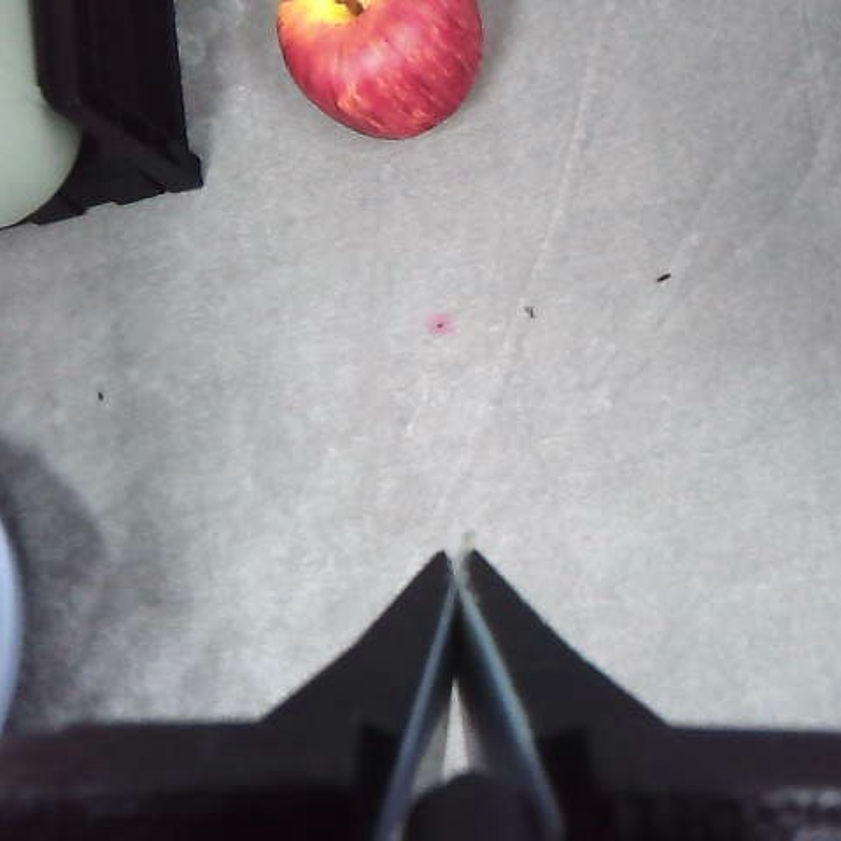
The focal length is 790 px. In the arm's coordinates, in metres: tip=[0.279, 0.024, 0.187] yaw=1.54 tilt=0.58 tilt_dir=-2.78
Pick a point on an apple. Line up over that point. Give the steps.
Apple: at (389, 65)
Spot straight below the gripper: (565, 557)
Gap right in the image ≈ -0.052 m
Gap up in the image ≈ 0.166 m
Image right, in the arm's axes = (cos(yaw), sin(yaw)) = (cos(1.54), sin(1.54)) = (0.031, 1.000)
Image up, in the arm's axes = (-sin(yaw), cos(yaw)) = (-1.000, 0.031)
Move = gap right · image right + gap up · image up = -0.052 · (0.031, 1.000) + 0.166 · (-1.000, 0.031) = (-0.168, -0.047) m
New position = tip + move = (0.279, 0.024) + (-0.168, -0.047) = (0.111, -0.023) m
Distance to move = √((-0.168)² + (-0.047)²) = 0.174 m
Lined up before the move (within 0.02 m)? 0.174 ≥ 0.02, so no
